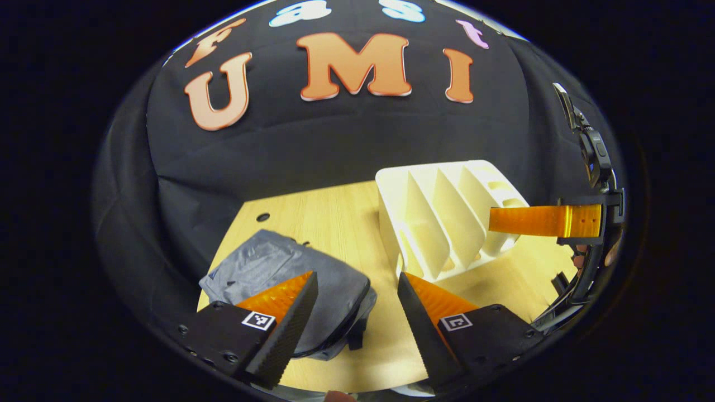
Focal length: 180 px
1. i need the depth for the spot at x=223, y=274
31.6 cm.
2. i need the depth for the wooden table at pixel x=335, y=224
52.5 cm.
3. i need the depth for the grey schoolbag at pixel x=279, y=268
33.8 cm.
4. i need the depth for the spot at x=404, y=120
57.0 cm.
5. i need the depth for the spot at x=327, y=311
22.7 cm.
